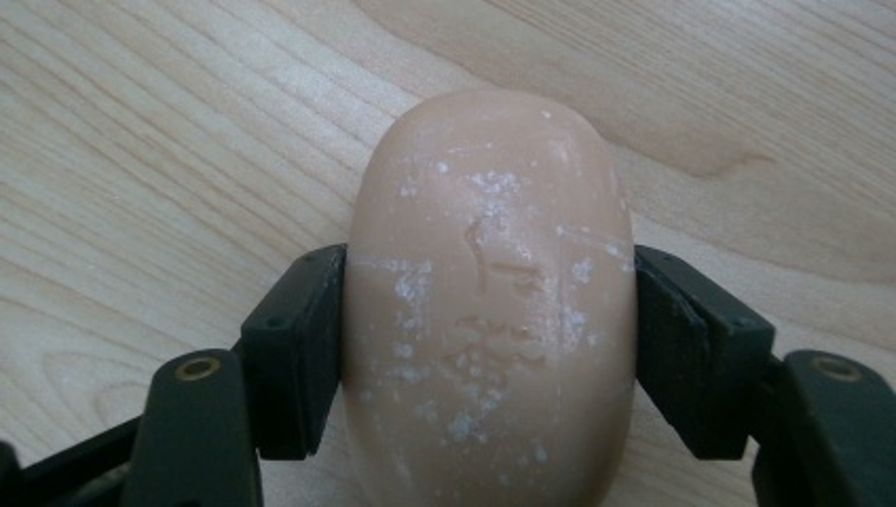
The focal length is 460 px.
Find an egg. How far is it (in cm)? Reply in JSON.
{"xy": [489, 309], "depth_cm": 6.8}
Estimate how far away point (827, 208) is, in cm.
10.9
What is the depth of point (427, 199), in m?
0.07
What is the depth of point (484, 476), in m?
0.07
